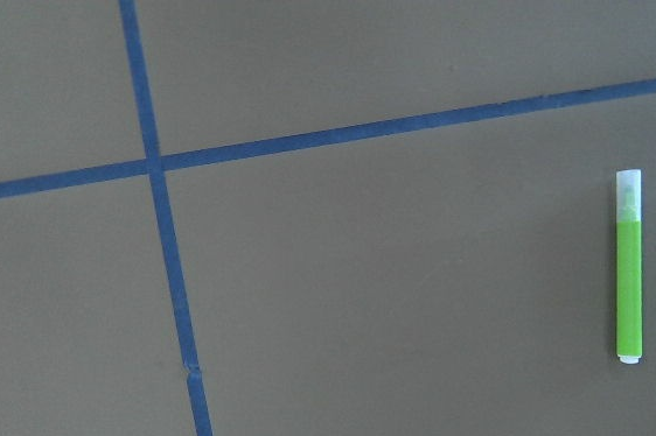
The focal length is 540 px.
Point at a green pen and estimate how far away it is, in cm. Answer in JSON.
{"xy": [628, 266], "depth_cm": 37.6}
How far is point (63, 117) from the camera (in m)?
0.346
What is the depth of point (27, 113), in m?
0.344
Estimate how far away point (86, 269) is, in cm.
34.9
